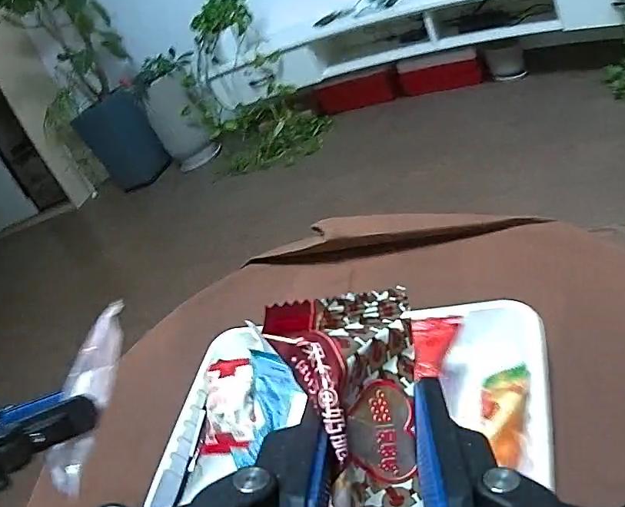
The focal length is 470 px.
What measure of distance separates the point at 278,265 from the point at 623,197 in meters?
0.880

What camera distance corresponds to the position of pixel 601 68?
1.370 meters

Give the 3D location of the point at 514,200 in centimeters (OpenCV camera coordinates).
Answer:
(49.2, -13.5, 107.3)

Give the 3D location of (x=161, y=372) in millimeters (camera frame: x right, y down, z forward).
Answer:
(-153, 116, 442)

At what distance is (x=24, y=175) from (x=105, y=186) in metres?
0.588

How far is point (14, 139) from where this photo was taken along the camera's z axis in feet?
7.412

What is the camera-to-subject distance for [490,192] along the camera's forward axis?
1.128m

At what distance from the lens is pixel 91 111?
189.5 cm

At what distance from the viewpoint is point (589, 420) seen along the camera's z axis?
8.85 inches

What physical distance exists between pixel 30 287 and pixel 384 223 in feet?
6.998

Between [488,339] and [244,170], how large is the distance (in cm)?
162.8

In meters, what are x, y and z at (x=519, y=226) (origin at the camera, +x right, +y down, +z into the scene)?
(0.171, -0.023, 0.364)

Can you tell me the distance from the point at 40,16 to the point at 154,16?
0.601 metres

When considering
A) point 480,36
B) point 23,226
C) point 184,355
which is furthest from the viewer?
point 23,226

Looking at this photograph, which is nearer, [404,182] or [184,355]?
[184,355]

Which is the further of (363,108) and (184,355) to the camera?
(363,108)

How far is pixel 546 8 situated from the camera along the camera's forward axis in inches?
52.63

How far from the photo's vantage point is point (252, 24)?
5.877 feet

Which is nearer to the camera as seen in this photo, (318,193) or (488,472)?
(488,472)

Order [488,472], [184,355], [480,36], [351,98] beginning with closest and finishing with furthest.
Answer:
[488,472] → [184,355] → [480,36] → [351,98]

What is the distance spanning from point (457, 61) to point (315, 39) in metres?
0.522

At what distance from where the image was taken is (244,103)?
5.984 ft

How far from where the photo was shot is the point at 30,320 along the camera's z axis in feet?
5.729
